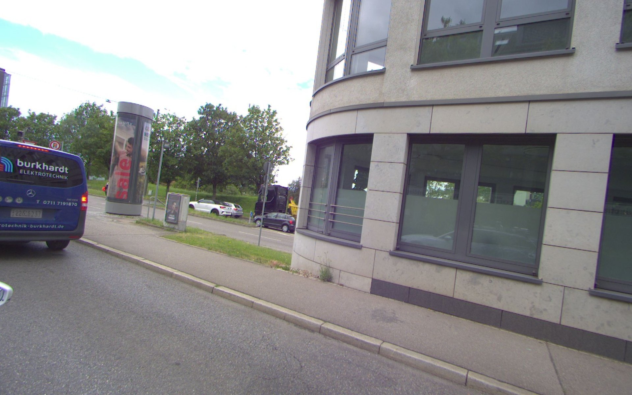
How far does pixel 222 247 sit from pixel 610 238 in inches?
304

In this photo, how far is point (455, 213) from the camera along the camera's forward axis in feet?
17.5

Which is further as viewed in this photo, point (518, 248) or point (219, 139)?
point (219, 139)

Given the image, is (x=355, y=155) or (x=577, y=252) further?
(x=355, y=155)

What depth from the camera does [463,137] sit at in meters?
5.25

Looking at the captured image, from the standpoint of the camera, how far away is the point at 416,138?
223 inches

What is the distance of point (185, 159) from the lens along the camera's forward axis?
40.5 m

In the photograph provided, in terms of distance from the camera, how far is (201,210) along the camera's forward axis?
96.1 feet

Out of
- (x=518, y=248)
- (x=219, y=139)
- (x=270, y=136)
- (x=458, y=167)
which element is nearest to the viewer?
(x=518, y=248)

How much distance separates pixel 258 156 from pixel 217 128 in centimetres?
972

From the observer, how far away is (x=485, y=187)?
5124 mm

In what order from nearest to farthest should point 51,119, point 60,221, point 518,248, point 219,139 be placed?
point 518,248
point 60,221
point 219,139
point 51,119

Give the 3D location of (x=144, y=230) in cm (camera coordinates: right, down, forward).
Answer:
(-532, 71, 998)

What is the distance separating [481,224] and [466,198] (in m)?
0.46

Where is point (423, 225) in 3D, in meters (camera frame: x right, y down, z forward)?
(1.83, 0.31, 5.60)

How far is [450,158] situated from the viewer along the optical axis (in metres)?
8.10

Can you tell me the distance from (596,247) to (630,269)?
50cm

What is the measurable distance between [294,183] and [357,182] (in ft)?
117

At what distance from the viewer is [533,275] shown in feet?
15.5

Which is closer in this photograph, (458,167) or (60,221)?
(60,221)

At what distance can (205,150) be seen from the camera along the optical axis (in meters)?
42.6

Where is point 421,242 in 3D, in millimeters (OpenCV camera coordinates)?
(1779, 599, 5573)

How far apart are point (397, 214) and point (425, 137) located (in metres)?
1.37
